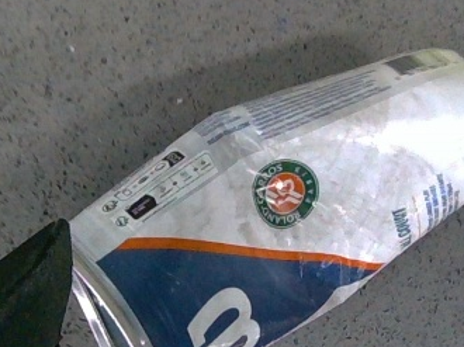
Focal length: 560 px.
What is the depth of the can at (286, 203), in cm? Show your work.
Physical span: about 8.9 cm
Endpoints: (228, 109), (346, 298)
Apparent span = sqrt((346 - 228)^2 + (298 - 109)^2) = 223 px
Distance from the camera = focal length * physical span / apparent span = 560 * 8.9 / 223 = 22.3 cm
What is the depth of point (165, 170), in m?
0.207
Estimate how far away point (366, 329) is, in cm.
28.2
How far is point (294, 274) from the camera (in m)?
0.203
